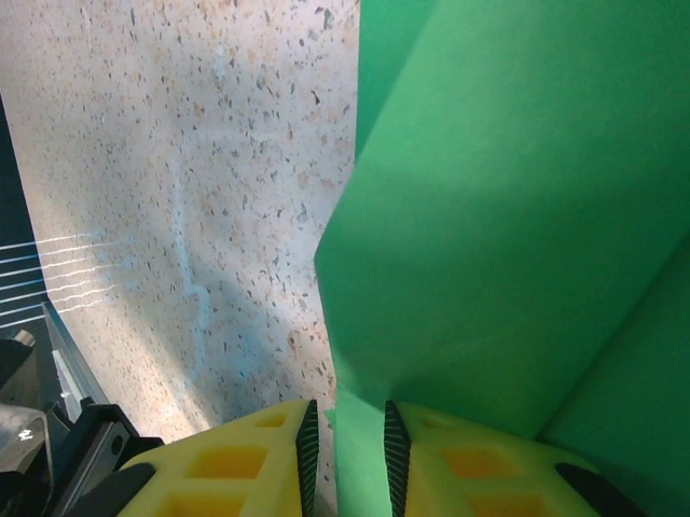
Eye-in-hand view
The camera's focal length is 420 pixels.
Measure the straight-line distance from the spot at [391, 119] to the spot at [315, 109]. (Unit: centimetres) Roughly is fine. 3 cm
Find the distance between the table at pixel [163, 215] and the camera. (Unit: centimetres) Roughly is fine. 17 cm
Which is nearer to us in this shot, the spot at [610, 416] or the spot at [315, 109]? the spot at [610, 416]
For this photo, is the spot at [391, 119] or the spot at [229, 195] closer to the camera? the spot at [391, 119]
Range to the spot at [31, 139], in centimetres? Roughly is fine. 36 cm
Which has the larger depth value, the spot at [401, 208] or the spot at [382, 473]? the spot at [382, 473]
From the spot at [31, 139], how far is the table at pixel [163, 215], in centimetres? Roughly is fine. 28 cm
